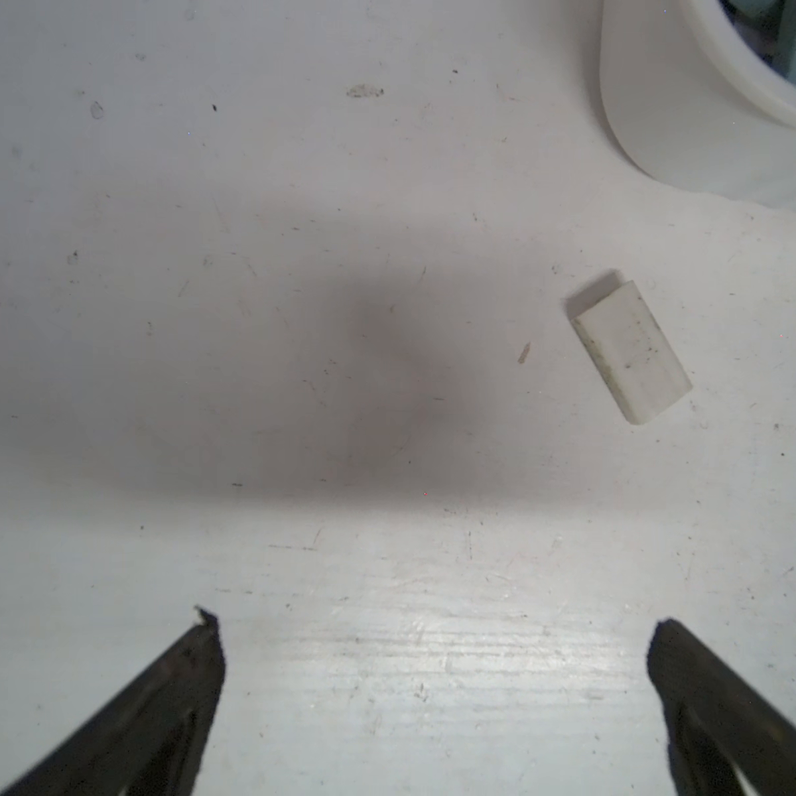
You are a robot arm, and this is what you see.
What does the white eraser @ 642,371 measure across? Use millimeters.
That'd be about 26 millimeters.
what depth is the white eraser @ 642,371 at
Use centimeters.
About 16.1 centimeters.
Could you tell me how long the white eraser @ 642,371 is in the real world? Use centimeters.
It's 4.3 centimeters long.
